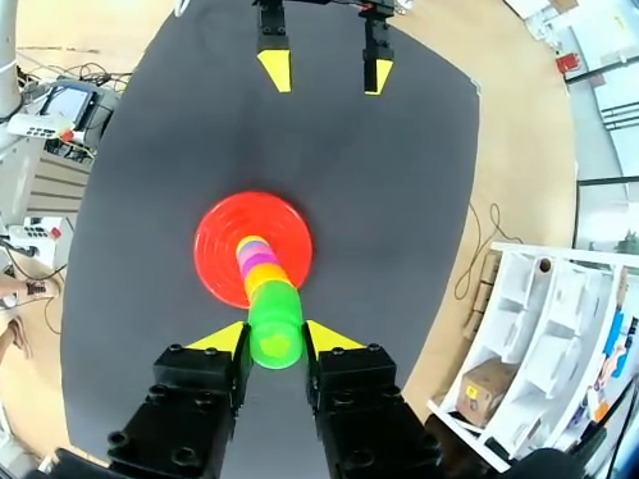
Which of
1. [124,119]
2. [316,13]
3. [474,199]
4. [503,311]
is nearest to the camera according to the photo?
[124,119]

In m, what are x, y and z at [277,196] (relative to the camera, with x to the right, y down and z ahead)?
(-0.062, -0.064, 0.395)

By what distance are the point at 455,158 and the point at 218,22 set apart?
51.9 cm

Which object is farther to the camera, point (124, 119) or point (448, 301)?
point (448, 301)

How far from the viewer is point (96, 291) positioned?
1.059ft

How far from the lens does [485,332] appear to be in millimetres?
1343

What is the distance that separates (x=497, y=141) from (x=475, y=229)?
672 mm

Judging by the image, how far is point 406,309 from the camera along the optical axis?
478 millimetres

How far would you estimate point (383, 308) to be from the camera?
464 millimetres

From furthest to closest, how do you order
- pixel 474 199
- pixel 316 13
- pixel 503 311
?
pixel 474 199 → pixel 503 311 → pixel 316 13

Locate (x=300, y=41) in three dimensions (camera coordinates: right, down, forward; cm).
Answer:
(-2.3, -34.5, 38.1)

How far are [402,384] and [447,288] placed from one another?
42.69 inches

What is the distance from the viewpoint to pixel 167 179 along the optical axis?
347mm

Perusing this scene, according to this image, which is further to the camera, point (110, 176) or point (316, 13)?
point (316, 13)

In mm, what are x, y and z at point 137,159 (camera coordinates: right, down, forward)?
(-272, -121, 330)

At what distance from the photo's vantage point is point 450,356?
1.488 metres

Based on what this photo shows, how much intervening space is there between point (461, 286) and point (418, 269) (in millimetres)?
1213

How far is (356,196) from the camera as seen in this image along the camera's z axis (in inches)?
16.95

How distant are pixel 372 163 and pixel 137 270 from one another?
414mm

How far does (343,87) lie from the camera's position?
410 millimetres

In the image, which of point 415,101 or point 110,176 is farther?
point 415,101

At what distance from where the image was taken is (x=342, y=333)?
446 mm

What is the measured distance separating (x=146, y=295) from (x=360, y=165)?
39.9 cm
